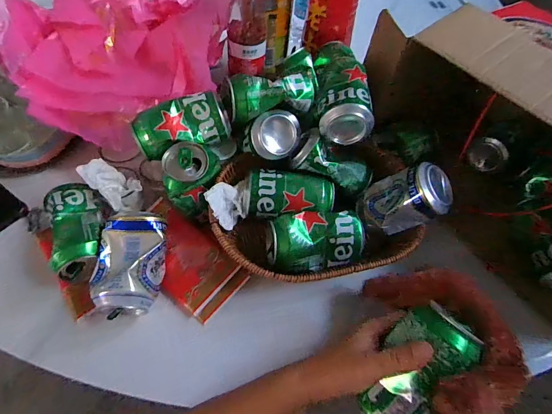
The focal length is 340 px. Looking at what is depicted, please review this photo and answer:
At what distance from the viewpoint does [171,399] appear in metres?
0.340

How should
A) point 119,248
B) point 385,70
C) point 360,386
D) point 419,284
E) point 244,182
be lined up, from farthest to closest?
point 385,70
point 244,182
point 119,248
point 419,284
point 360,386

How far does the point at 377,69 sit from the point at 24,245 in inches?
20.99

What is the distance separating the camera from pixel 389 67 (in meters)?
0.459

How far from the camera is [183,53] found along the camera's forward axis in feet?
1.410

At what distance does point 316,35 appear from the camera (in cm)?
55.8

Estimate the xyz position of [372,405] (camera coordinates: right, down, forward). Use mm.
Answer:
(82, 168, 284)

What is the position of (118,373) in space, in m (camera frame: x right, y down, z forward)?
(-0.168, 0.177, 0.358)

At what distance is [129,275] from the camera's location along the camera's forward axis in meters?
0.351

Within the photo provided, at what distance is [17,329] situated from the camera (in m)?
0.371

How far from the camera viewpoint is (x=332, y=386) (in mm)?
298

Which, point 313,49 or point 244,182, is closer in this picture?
point 244,182

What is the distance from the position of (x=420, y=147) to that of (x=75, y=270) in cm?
48.0

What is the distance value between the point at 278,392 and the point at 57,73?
1.514 feet

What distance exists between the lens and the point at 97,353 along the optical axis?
0.368 metres

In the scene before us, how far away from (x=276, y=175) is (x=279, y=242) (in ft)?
0.296

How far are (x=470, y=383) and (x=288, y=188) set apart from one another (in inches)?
10.25

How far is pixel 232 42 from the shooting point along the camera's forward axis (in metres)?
0.523

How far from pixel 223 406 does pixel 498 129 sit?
0.559 m

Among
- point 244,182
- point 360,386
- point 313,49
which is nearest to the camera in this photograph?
point 360,386

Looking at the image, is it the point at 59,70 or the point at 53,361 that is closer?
the point at 53,361

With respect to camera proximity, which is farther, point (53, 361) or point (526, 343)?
point (526, 343)

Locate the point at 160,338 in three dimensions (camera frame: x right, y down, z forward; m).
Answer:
(-0.131, 0.149, 0.381)
